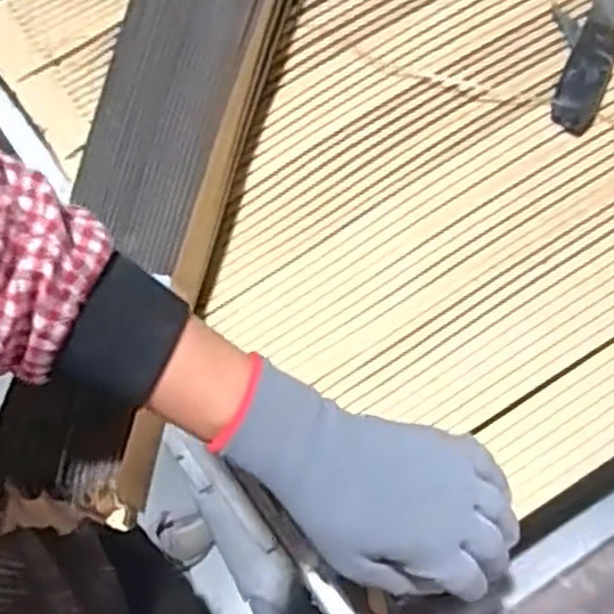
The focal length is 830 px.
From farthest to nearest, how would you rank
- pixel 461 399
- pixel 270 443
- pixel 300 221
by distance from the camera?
pixel 300 221 → pixel 461 399 → pixel 270 443

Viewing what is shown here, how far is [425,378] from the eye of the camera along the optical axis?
1.735ft

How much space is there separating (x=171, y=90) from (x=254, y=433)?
26.4 cm

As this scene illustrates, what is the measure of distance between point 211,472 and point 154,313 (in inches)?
36.43

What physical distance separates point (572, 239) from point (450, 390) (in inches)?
5.26

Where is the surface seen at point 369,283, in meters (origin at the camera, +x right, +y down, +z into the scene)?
(0.043, -0.014, 0.561)

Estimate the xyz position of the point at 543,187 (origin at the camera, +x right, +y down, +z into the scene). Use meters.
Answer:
(0.162, -0.079, 0.574)

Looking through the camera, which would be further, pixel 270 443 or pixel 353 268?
pixel 353 268

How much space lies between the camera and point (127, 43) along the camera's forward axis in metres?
0.595

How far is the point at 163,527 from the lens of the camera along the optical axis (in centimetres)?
135.8

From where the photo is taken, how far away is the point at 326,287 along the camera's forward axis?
0.563 m

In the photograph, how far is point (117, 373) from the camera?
1.244 ft

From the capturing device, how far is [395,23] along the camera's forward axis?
2.123 feet

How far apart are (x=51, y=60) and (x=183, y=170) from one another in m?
0.196

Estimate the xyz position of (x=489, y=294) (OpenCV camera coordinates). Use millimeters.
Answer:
(121, -7, 547)

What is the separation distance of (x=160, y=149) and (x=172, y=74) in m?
0.057

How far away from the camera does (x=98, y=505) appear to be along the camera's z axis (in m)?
0.452

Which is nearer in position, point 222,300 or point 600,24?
point 222,300

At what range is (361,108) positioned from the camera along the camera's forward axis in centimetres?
61.9

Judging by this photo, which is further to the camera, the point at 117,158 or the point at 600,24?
the point at 600,24

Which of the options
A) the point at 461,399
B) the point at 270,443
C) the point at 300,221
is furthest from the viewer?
the point at 300,221

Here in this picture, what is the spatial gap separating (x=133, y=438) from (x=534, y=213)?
0.303 meters

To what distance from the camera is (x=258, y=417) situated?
1.301ft
